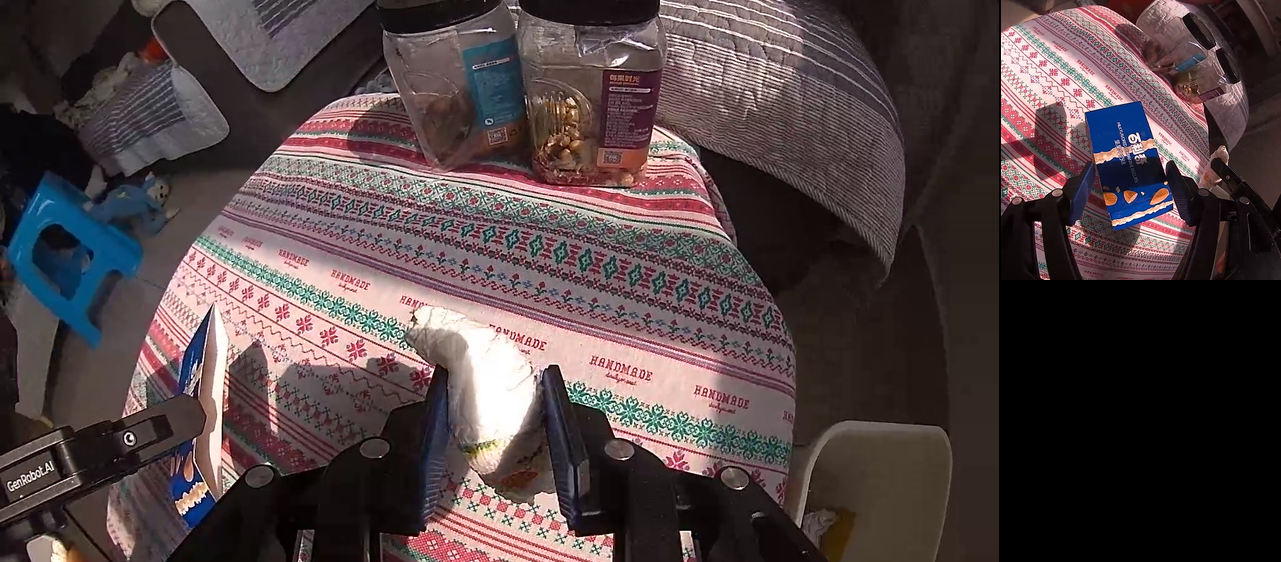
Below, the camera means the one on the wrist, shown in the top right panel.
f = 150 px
[request] Can you estimate how wide the blue cardboard biscuit box located at column 1126, row 161 actually is?
A. 1.2 inches B. 2.1 inches C. 0.7 inches
[reply] B
[request] The blue cardboard biscuit box located at column 1126, row 161 is how far from the camera?
A. 4.6 inches B. 3.1 inches
[reply] A
